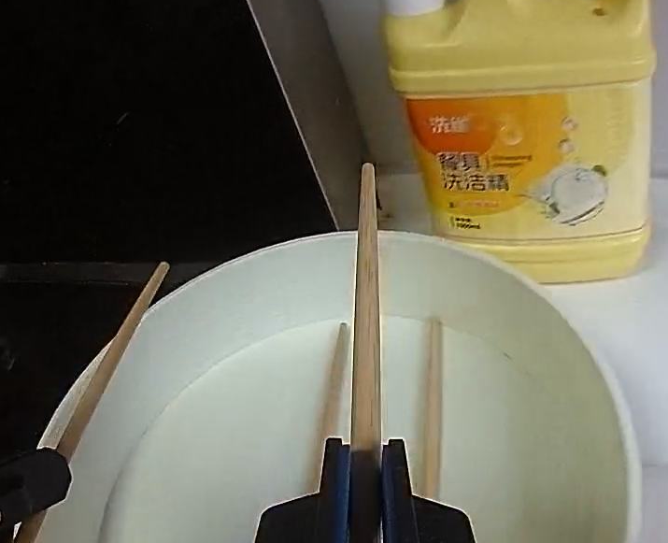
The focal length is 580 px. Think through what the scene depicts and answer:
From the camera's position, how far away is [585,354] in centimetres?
22.0

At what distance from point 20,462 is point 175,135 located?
271mm

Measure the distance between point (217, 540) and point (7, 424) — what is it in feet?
0.554

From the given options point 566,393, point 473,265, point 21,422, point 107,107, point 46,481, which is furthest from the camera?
point 107,107

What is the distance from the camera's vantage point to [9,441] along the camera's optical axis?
31.6 cm

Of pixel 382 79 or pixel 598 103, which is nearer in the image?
pixel 598 103

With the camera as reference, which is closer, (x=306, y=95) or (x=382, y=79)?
(x=306, y=95)

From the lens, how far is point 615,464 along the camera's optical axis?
7.47 inches

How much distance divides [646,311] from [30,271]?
0.611 metres

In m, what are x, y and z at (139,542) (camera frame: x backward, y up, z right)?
(-0.277, -0.145, -0.108)

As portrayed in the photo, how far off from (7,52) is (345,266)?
31.7cm

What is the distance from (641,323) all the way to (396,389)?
0.511 feet

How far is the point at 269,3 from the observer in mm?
308

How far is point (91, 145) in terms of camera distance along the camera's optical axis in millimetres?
417

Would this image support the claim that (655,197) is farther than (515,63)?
Yes

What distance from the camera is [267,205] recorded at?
39.8 centimetres

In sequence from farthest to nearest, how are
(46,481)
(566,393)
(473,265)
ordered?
1. (473,265)
2. (566,393)
3. (46,481)

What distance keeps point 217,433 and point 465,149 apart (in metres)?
0.211

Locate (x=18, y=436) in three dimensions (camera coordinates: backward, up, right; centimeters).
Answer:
(-32.3, -10.2, -20.7)

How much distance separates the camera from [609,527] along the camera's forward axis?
0.183 m

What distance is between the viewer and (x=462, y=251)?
284 mm

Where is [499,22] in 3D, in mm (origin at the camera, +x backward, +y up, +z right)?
(-249, 120, 77)

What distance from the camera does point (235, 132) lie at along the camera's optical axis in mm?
360
